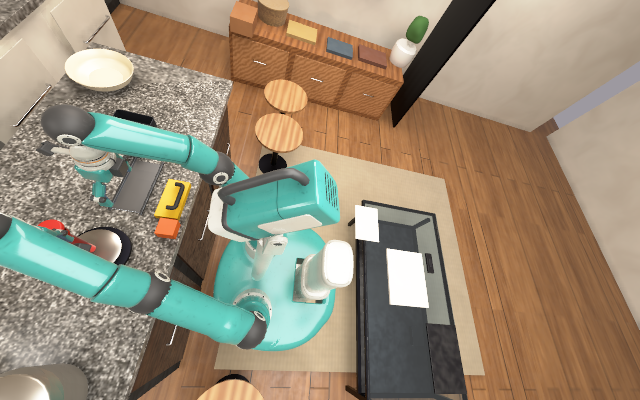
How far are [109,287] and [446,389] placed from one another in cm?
173.9

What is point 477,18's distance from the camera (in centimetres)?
186.5

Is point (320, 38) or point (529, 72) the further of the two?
point (529, 72)

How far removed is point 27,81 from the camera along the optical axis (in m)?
1.25

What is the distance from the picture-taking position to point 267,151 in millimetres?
2257

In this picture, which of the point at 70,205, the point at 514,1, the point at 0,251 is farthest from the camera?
the point at 514,1

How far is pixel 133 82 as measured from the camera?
1.14 m

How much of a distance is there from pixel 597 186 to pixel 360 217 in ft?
12.09

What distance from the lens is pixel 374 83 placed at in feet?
8.05

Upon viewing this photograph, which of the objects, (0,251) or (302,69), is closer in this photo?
(0,251)

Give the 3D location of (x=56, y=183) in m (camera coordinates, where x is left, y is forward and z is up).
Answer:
(0.950, 0.871, 0.060)

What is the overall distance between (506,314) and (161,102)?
10.239ft

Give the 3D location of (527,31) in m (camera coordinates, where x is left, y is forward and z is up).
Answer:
(-2.208, 2.569, 1.793)

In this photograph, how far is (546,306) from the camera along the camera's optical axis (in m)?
2.42

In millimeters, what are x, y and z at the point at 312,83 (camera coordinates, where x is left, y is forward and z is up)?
(78, 2497, 1205)

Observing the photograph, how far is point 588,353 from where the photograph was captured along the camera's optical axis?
7.614 ft

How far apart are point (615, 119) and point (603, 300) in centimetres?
231.7

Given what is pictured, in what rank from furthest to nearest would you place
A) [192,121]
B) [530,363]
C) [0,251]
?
[530,363] → [192,121] → [0,251]

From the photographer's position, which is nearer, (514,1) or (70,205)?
(70,205)

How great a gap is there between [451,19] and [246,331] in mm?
2862

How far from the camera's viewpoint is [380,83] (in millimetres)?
2450

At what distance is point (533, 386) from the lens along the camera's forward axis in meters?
2.02

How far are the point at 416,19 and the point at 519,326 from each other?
2.98m
